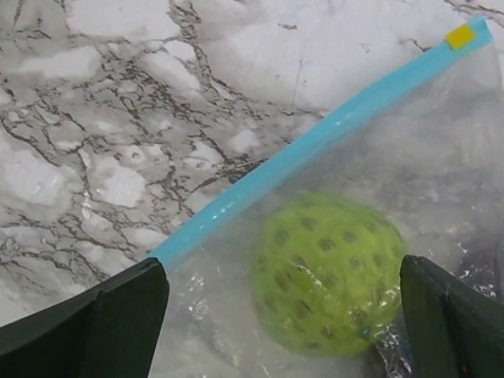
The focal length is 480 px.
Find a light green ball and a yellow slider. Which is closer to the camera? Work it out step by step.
Light green ball: pixel (326, 272), depth ≈ 18.7 cm
Yellow slider: pixel (460, 37), depth ≈ 25.5 cm
Comparison: 18.7 < 25.5
Closer: light green ball
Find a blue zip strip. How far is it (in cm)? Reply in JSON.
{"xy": [314, 142], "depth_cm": 23.2}
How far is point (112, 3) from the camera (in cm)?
26.0
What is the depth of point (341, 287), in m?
0.187
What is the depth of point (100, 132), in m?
0.253
